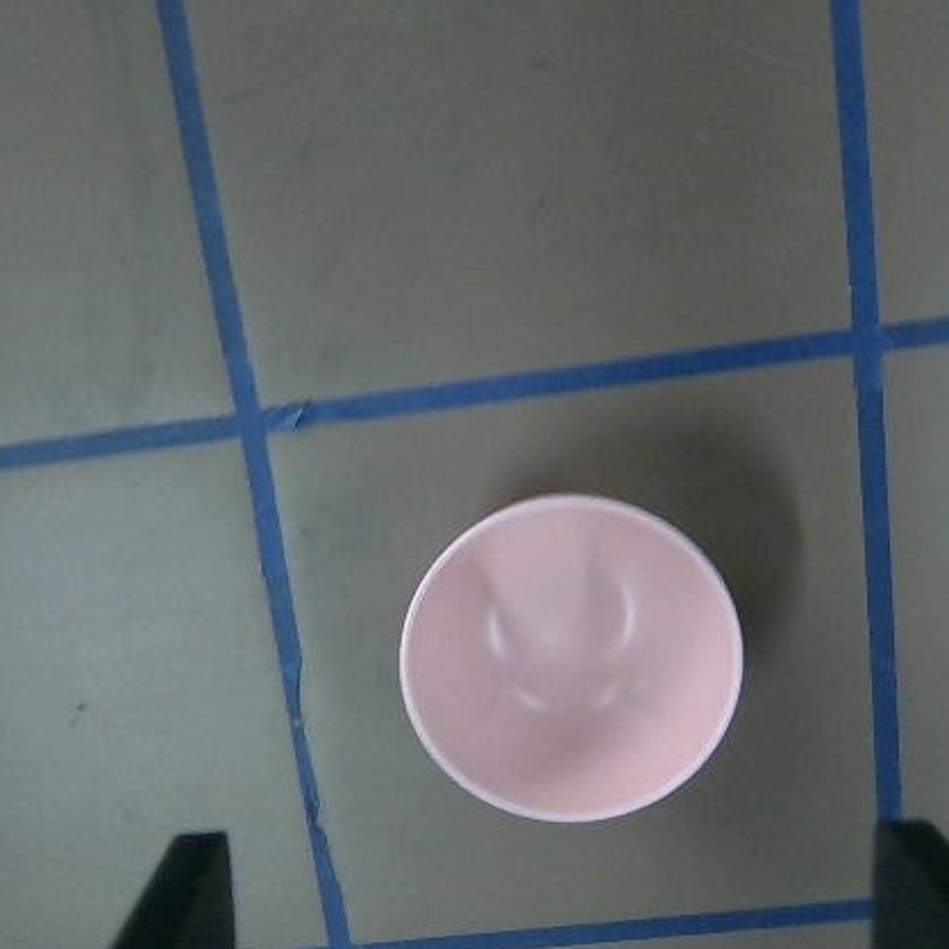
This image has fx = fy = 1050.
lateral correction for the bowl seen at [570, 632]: Right
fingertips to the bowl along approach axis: 25.0cm
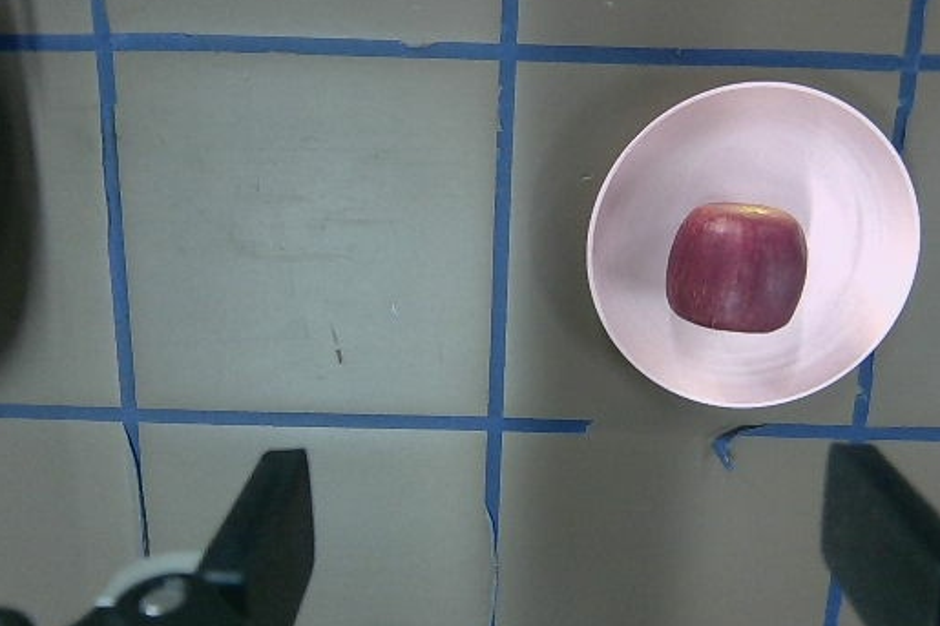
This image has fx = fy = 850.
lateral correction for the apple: Right
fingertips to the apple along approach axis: 29.8cm
